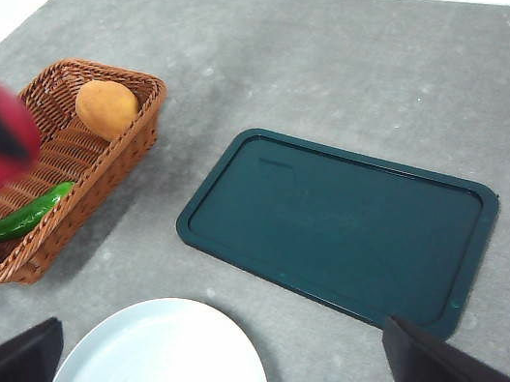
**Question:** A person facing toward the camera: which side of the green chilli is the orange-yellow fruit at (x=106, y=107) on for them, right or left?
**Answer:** Left.

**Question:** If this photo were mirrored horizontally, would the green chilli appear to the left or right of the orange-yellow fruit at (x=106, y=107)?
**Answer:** Right.

